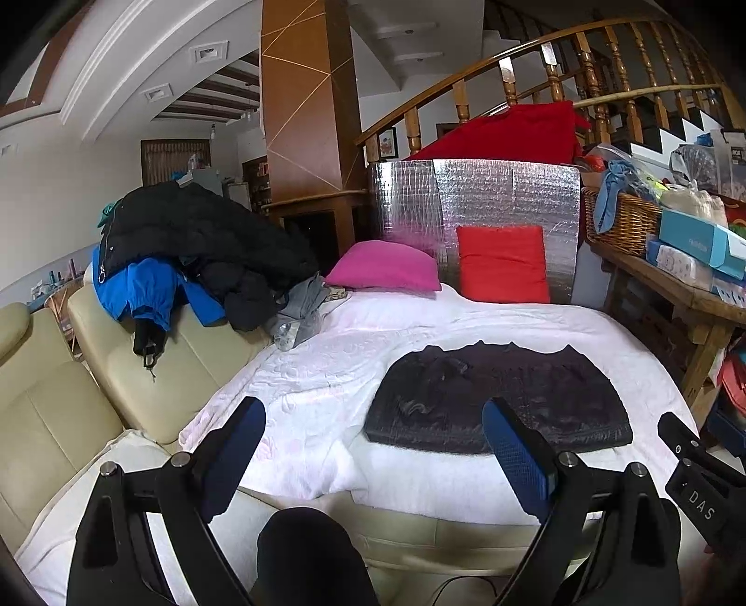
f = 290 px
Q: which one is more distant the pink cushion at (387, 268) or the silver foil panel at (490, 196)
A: The silver foil panel
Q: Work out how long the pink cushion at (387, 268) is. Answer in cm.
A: 37.3 cm
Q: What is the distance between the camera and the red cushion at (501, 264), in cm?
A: 113.0 cm
